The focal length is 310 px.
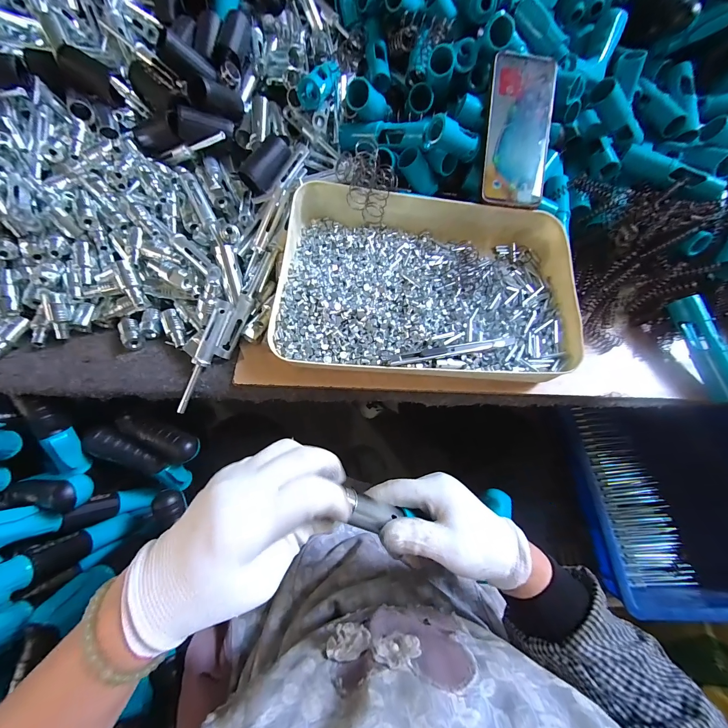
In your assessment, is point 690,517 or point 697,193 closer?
point 697,193

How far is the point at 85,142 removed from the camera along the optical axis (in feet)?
1.229

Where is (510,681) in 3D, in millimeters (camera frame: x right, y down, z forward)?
(93, 201, 198)

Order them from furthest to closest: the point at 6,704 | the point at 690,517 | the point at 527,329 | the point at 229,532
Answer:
1. the point at 690,517
2. the point at 527,329
3. the point at 6,704
4. the point at 229,532

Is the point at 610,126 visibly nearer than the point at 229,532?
No

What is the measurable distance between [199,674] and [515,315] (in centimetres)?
51.4

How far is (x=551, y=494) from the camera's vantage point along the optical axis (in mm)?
606

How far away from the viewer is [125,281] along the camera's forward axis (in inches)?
13.54

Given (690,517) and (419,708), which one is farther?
(690,517)

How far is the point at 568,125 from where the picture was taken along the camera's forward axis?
1.400 feet

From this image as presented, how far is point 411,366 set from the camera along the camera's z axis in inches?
12.49

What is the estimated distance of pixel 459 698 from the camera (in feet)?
0.615

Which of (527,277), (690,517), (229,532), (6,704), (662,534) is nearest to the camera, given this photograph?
(229,532)

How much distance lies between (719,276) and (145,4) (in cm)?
84.4

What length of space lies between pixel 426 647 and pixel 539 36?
2.102 ft

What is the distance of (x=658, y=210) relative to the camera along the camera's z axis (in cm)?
37.0

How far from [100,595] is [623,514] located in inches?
28.23

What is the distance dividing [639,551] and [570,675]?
409 mm

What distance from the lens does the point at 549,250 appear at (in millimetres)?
392

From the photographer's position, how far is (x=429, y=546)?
23.5 centimetres

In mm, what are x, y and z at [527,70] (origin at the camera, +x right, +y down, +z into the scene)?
(188, -337, 359)

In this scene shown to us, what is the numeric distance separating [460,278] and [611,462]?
19.39 inches

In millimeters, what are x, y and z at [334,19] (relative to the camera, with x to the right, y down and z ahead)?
(-43, -501, 454)
